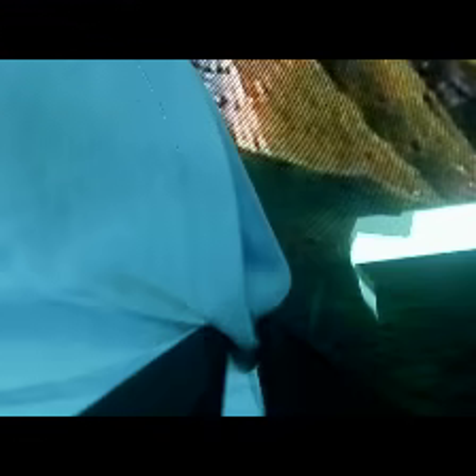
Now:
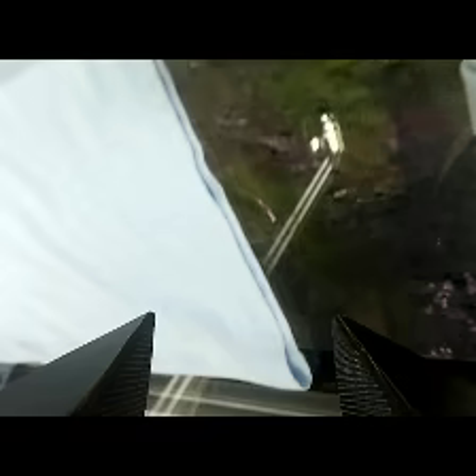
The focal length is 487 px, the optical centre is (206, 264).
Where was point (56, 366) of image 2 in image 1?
on the gripper
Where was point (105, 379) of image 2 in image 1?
on the gripper
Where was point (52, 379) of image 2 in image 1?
on the gripper
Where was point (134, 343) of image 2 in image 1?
on the gripper
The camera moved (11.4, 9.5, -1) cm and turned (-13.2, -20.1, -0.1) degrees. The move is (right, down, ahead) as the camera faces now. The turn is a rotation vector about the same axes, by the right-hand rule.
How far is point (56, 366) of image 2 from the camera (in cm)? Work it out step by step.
Match in image 1: it moves with the camera, so can't triangulate
Depth by eye ≈ 12.8 cm
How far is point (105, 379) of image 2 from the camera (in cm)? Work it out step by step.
Match in image 1: it moves with the camera, so can't triangulate
Depth by eye ≈ 12.9 cm
